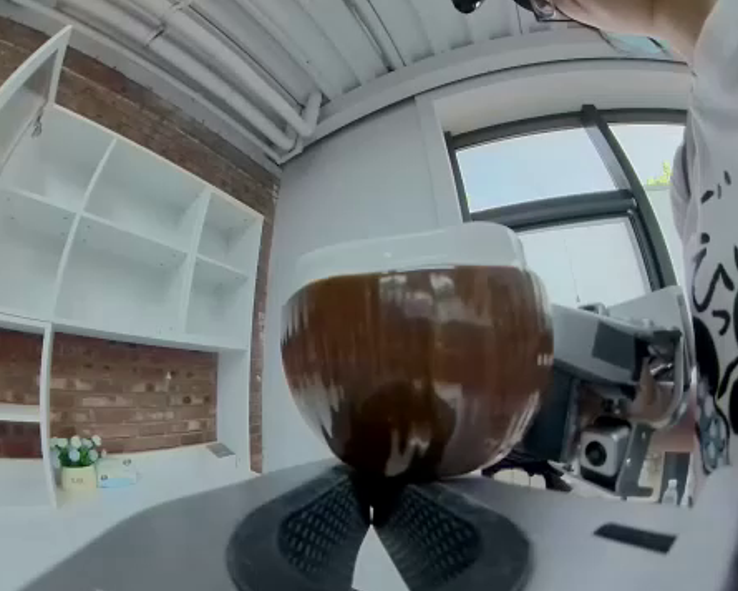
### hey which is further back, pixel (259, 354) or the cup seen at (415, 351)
pixel (259, 354)

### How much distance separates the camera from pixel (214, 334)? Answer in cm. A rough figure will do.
about 106 centimeters

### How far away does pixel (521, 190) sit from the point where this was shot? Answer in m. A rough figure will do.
about 1.27 meters

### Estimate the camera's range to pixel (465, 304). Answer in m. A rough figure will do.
about 0.07 meters

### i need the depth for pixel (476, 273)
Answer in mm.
about 72 millimeters

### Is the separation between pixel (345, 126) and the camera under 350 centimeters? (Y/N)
Y

